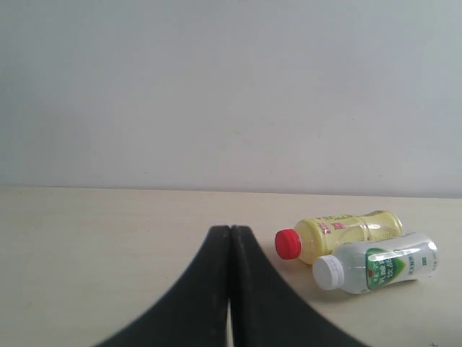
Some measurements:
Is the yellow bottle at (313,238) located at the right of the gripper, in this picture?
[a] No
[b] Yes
[b] Yes

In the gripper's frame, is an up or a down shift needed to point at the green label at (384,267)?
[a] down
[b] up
[a] down

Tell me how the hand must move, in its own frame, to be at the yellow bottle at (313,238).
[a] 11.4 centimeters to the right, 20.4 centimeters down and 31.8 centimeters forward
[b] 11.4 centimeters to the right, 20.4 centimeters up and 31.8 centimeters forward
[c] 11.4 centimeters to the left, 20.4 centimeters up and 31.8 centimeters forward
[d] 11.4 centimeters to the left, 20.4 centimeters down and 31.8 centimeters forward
[a] 11.4 centimeters to the right, 20.4 centimeters down and 31.8 centimeters forward

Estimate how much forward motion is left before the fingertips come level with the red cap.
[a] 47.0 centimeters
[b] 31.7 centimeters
[b] 31.7 centimeters

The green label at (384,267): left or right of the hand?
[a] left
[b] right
[b] right

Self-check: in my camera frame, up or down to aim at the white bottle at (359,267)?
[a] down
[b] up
[a] down

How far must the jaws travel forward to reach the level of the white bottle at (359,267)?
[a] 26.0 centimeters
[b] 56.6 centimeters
[a] 26.0 centimeters

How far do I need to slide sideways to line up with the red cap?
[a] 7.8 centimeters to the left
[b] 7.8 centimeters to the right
[b] 7.8 centimeters to the right

